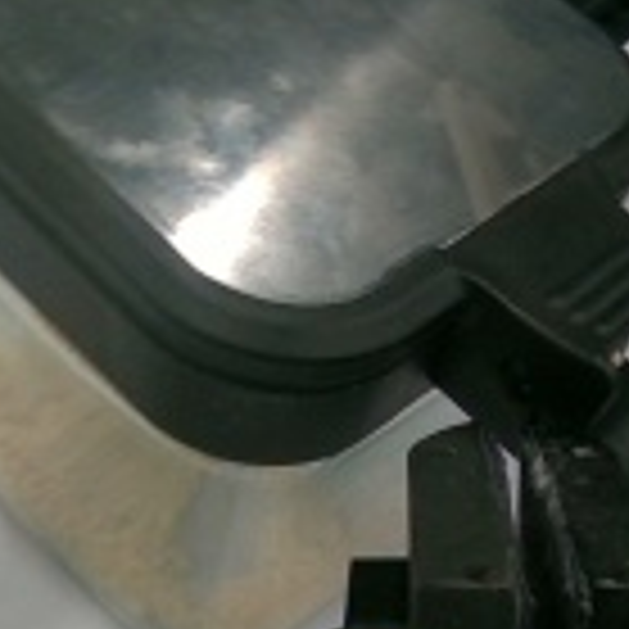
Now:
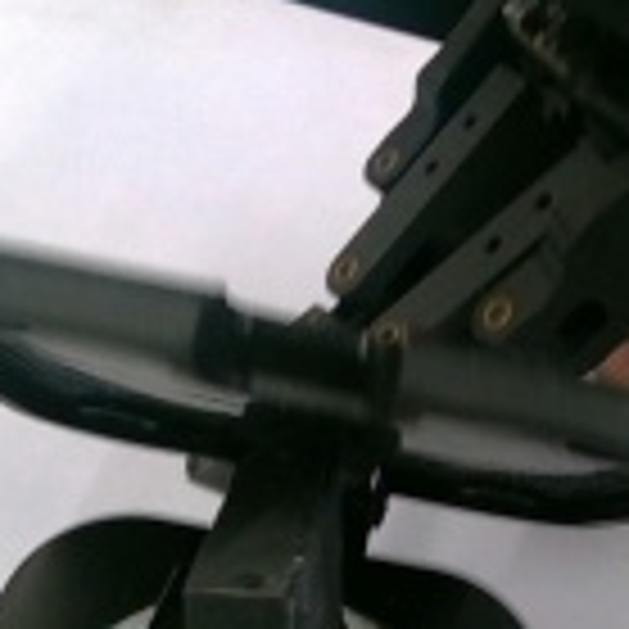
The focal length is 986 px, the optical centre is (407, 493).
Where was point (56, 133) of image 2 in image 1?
out of view
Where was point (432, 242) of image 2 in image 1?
moved
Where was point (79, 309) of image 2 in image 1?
moved
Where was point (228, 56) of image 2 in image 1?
out of view
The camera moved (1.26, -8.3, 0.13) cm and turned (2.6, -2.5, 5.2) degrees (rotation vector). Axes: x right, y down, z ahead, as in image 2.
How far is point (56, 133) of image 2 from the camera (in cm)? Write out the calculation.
In image 1: out of view, so can't triangulate
Depth by eye: about 29.5 cm
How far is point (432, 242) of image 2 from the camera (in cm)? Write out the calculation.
In image 1: it moved, so can't triangulate
Depth by eye: about 17.9 cm
